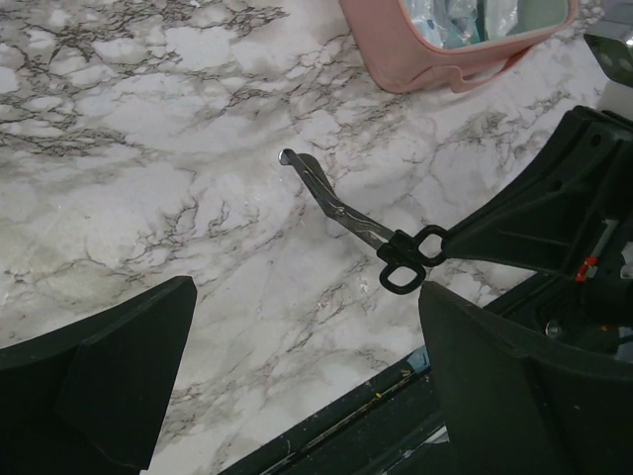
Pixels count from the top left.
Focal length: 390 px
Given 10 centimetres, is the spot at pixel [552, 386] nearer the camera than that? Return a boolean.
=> true
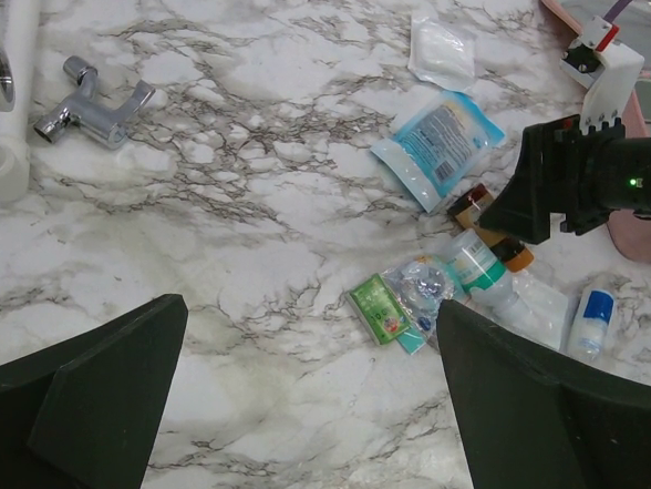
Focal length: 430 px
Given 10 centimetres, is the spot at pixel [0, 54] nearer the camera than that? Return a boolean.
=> false
